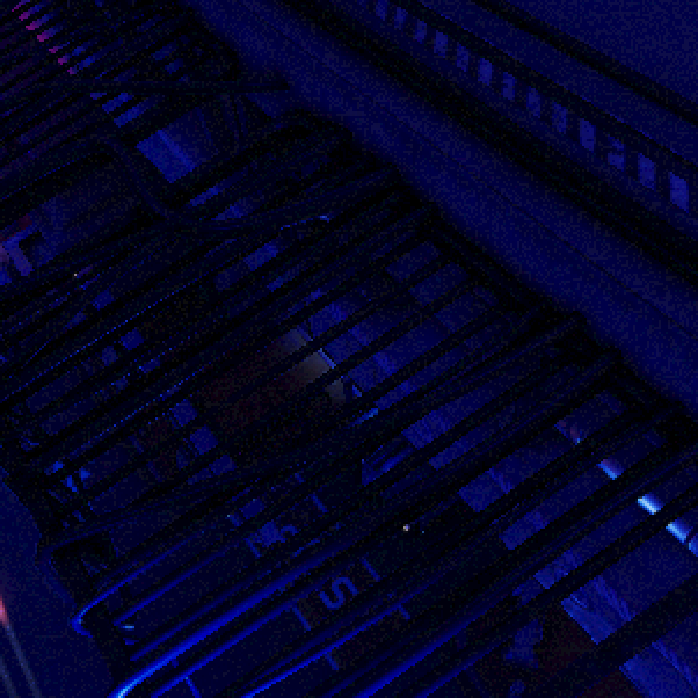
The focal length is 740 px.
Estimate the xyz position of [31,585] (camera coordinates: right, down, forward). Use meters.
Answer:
(-7.37, 5.48, 15.71)

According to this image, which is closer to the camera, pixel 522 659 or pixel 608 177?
pixel 608 177

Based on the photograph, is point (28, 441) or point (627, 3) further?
point (28, 441)

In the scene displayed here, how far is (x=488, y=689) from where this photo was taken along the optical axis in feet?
45.6

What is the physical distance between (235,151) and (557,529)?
244 cm

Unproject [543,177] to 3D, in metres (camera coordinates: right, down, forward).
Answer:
(0.69, -0.62, 3.06)

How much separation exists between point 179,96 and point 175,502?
251 centimetres

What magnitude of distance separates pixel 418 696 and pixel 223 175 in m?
2.70

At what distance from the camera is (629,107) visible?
346cm

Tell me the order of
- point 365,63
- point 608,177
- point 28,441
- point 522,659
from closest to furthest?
point 608,177, point 365,63, point 28,441, point 522,659

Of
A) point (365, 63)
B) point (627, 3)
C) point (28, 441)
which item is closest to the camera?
point (365, 63)

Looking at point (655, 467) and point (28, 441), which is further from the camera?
point (28, 441)

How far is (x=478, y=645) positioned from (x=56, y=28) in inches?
355

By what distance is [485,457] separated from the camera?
2797 mm

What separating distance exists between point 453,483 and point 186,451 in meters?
13.9

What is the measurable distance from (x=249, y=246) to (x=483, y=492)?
9.80 feet

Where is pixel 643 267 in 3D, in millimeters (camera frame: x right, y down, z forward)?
(956, -253, 2807)

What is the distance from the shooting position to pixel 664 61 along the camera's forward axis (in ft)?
11.8

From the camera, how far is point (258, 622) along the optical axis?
257 centimetres

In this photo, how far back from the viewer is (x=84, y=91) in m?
4.31

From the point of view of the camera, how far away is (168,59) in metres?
4.50

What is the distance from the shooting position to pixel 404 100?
342 cm

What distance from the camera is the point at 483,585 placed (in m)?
2.61
